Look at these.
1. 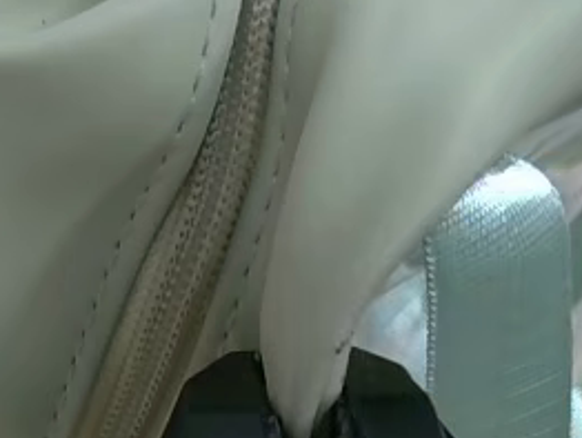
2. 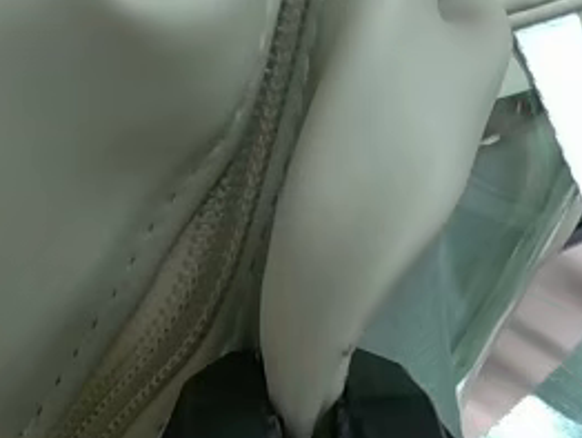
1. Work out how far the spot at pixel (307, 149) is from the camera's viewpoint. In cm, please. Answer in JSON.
{"value_cm": 8.4}
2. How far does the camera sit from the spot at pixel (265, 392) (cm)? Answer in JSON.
{"value_cm": 7.7}
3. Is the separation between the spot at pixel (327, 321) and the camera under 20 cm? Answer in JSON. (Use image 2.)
{"value": true}
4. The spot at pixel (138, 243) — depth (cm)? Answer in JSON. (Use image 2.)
{"value_cm": 9.0}
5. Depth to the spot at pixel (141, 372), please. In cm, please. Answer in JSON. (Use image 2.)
{"value_cm": 9.2}
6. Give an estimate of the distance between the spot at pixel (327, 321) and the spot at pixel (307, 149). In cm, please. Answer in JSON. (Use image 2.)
{"value_cm": 1.7}
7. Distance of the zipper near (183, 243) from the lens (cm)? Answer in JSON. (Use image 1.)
{"value_cm": 10.1}
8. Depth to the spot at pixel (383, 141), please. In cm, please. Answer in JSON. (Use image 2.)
{"value_cm": 8.3}
